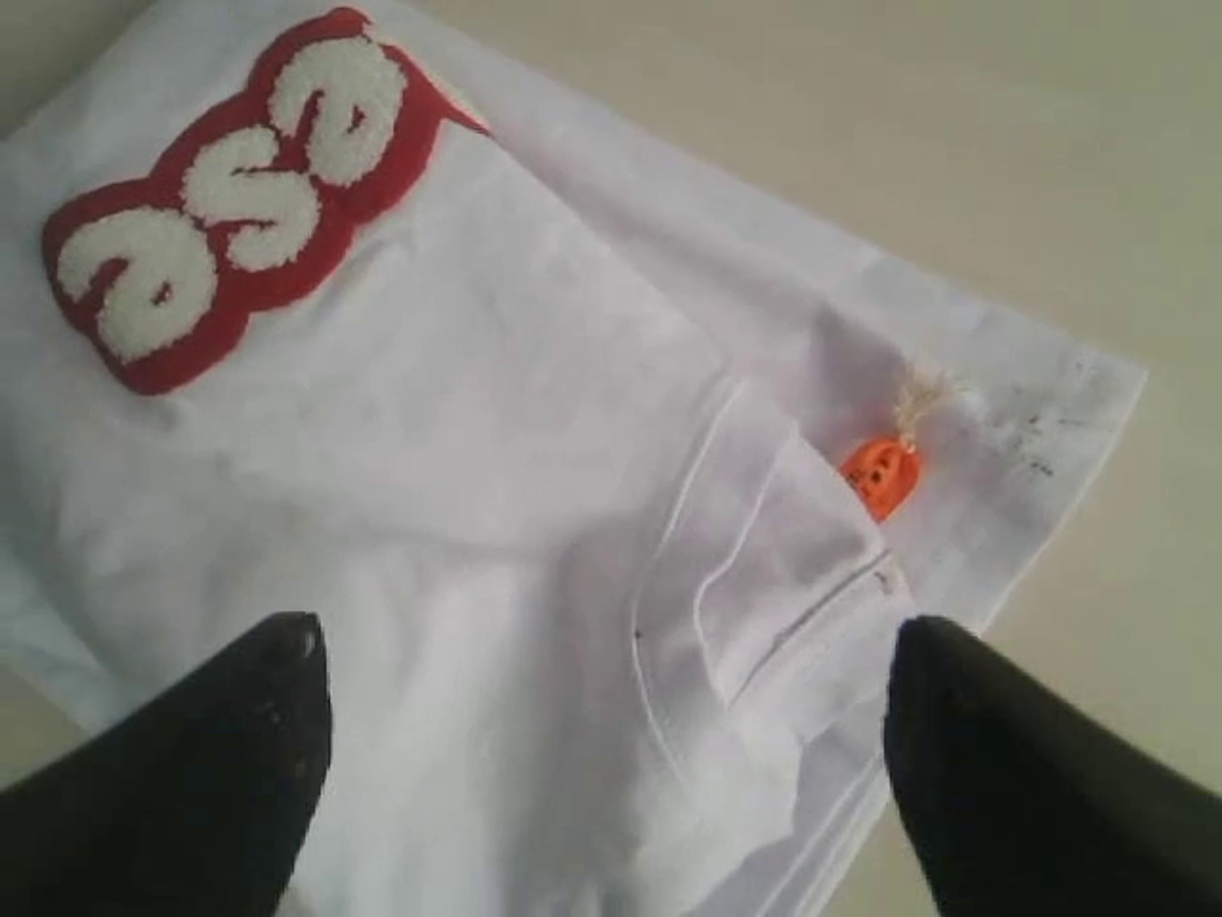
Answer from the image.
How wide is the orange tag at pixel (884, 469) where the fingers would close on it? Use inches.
Best guess: 0.7 inches.
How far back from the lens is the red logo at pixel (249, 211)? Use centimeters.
Estimated at 26.6 centimeters.
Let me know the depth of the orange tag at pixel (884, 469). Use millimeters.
Approximately 249 millimeters.
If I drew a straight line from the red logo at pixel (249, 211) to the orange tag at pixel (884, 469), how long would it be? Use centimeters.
It's about 18.9 centimeters.
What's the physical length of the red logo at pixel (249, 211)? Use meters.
About 0.120 meters, I think.
